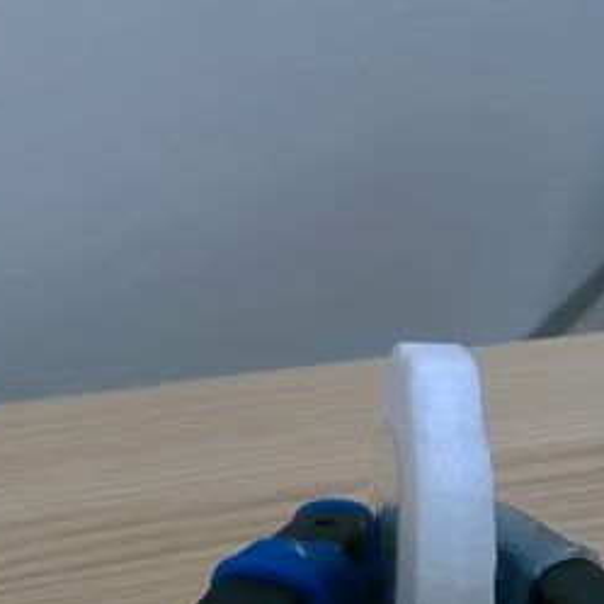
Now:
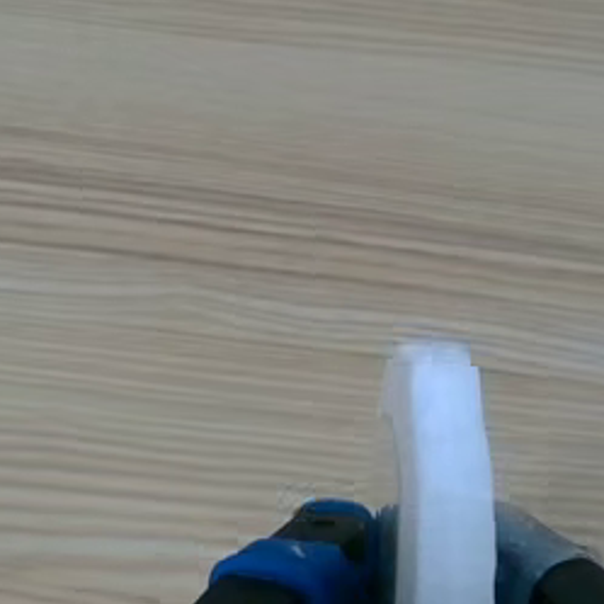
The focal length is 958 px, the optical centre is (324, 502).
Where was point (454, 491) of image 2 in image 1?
moved
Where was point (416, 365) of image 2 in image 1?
moved
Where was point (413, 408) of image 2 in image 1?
moved
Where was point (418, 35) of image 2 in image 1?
out of view
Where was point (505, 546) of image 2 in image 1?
on the gripper
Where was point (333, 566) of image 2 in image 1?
on the gripper
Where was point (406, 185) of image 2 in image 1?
out of view
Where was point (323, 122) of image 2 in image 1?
out of view
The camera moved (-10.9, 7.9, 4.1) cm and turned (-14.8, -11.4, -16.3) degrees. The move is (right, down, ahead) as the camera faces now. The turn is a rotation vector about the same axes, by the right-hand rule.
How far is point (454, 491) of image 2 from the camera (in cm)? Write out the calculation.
Same point in image 1: it moved, so can't triangulate
Depth ≈ 10.5 cm
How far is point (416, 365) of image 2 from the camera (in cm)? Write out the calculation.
Same point in image 1: it moved, so can't triangulate
Depth ≈ 11.4 cm
